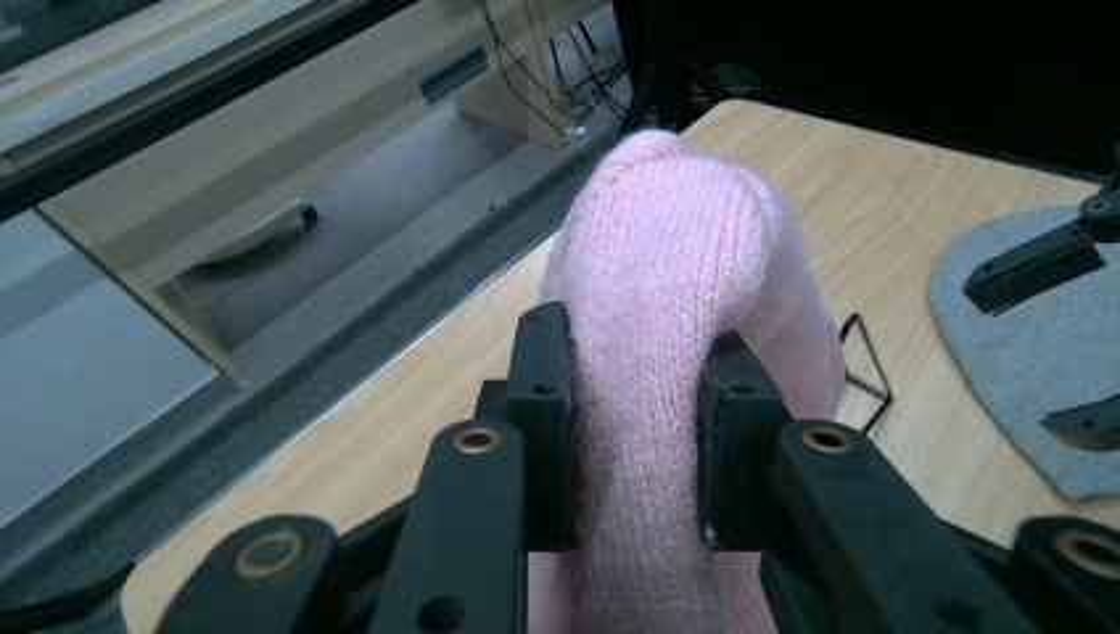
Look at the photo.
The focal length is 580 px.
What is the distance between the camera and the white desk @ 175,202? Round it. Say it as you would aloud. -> one hundred nineteen centimetres
